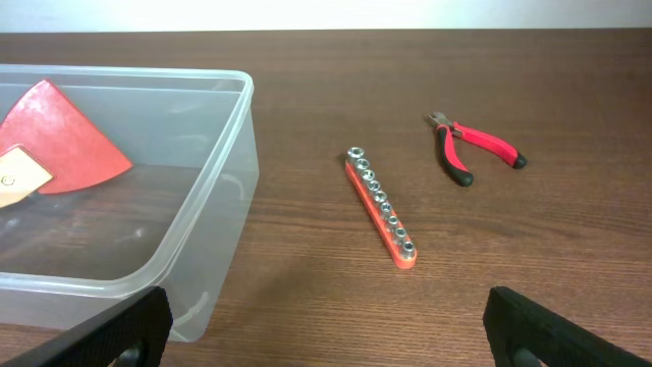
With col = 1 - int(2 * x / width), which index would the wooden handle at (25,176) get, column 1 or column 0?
column 1
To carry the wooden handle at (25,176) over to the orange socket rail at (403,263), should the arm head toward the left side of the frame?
no
